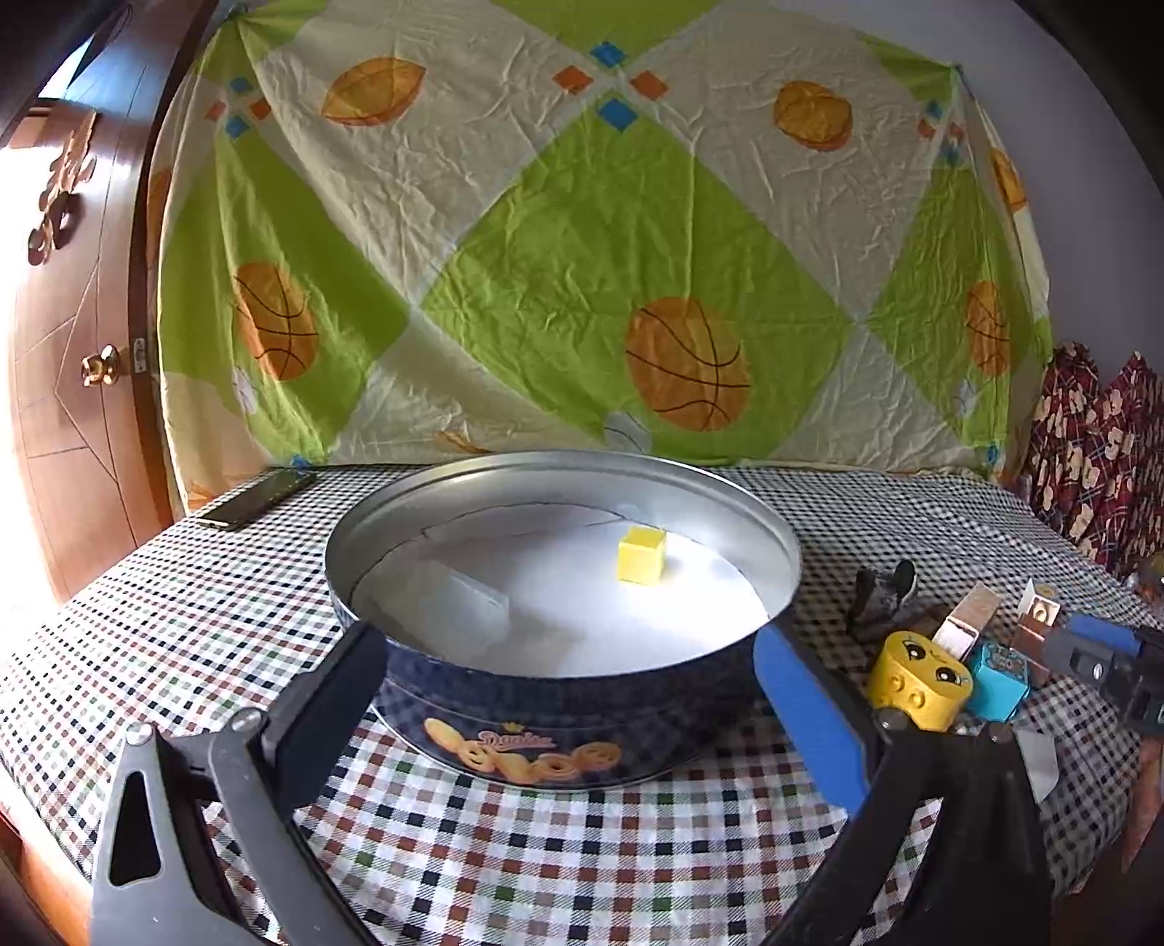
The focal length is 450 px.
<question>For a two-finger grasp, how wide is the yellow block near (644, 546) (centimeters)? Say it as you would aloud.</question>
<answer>three centimetres</answer>
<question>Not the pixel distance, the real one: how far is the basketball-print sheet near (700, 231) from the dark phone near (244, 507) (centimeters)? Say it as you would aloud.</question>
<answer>sixty centimetres</answer>
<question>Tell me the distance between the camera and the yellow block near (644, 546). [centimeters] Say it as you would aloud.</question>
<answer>twenty-eight centimetres</answer>
